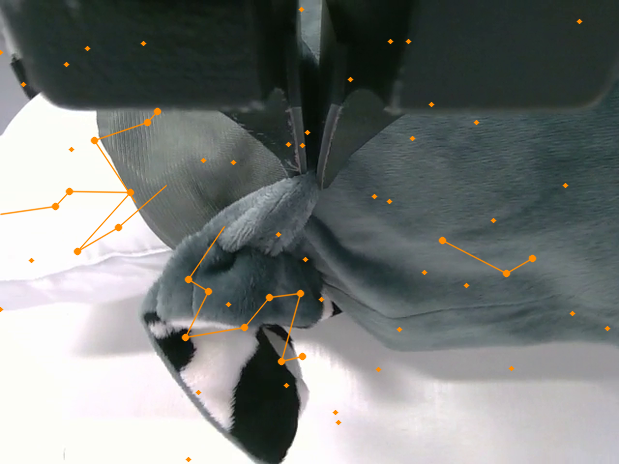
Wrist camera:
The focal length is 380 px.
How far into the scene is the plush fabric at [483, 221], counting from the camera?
16.4cm

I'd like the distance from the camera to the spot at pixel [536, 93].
3.2cm

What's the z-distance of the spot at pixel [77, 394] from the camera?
38.7cm

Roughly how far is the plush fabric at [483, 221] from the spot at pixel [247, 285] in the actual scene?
10.5cm

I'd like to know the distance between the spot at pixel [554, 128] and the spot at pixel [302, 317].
12.0cm

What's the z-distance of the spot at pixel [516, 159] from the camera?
14.7cm

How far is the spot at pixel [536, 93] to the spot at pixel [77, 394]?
48.2cm

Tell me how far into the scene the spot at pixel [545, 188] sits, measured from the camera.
15.4cm

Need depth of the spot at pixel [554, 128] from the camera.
14.0cm

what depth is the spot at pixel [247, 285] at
13.5cm

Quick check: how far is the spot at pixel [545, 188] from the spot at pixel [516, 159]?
1.9cm

